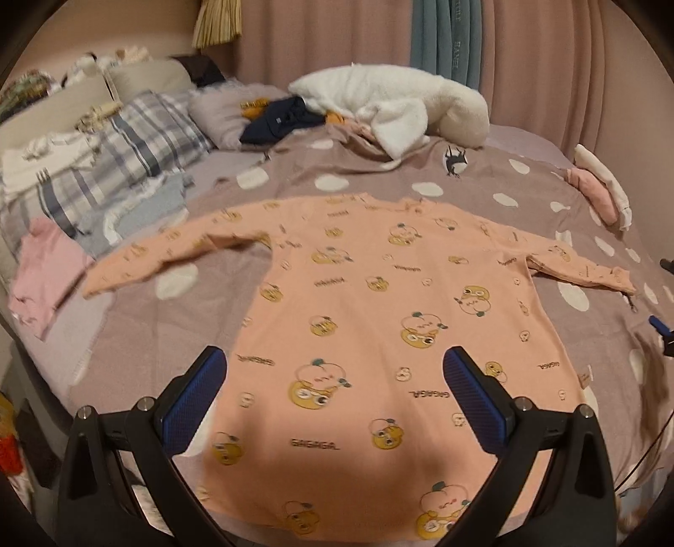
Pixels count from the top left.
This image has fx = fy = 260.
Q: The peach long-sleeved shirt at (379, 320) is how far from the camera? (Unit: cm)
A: around 24.0 cm
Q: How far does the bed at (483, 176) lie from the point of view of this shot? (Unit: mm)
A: around 540 mm
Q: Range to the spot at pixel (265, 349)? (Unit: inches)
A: around 8.3 in
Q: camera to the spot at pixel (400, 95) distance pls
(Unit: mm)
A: around 523 mm
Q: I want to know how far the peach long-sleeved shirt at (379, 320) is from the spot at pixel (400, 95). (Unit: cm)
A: around 58.5 cm
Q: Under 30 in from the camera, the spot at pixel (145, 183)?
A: yes
